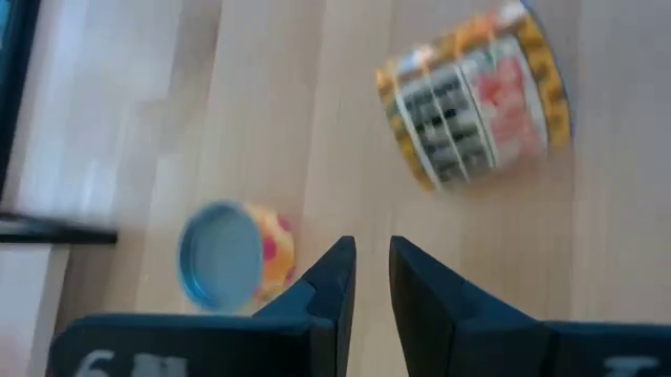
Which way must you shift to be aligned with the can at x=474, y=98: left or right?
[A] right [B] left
A
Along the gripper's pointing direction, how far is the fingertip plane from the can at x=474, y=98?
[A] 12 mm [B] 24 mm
B
